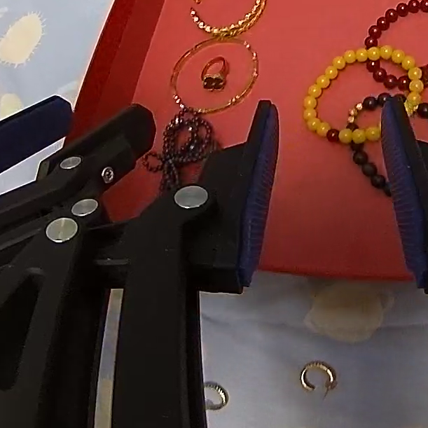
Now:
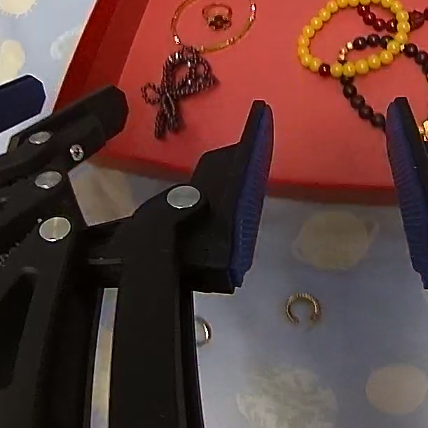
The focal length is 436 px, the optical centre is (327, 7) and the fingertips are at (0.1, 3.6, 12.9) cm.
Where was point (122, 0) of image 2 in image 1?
[120, 50]
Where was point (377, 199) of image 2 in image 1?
[391, 277]
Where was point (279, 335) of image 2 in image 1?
[294, 400]
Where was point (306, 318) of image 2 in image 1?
[321, 385]
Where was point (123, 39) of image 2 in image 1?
[123, 94]
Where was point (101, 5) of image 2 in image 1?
[99, 56]
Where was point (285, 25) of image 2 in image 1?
[290, 82]
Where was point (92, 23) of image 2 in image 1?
[90, 75]
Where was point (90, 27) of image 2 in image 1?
[88, 80]
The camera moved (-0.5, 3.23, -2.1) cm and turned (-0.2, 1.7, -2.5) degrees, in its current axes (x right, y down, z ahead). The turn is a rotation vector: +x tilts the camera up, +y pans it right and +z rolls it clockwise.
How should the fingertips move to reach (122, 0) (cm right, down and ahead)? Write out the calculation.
Same point in image 1: (120, 50)
Lens distortion: too large to triangulate
Depth by eye ≈ 28.2 cm
Right of the camera ≈ -14.4 cm
Down from the camera ≈ -0.5 cm
Offset = (right, down, depth) − fingertips = (-14.4, -0.5, 28.2) − (0.1, 3.6, 12.9) = (-14.5, -4.1, 15.3) cm
Between the fingers? no
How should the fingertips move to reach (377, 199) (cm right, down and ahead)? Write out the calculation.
Same point in image 1: (391, 277)
Lens distortion: too large to triangulate
Depth by eye ≈ 19.2 cm
Right of the camera ≈ 2.4 cm
Down from the camera ≈ 9.1 cm
Offset = (right, down, depth) − fingertips = (2.4, 9.1, 19.2) − (0.1, 3.6, 12.9) = (2.3, 5.5, 6.3) cm
Between the fingers? no
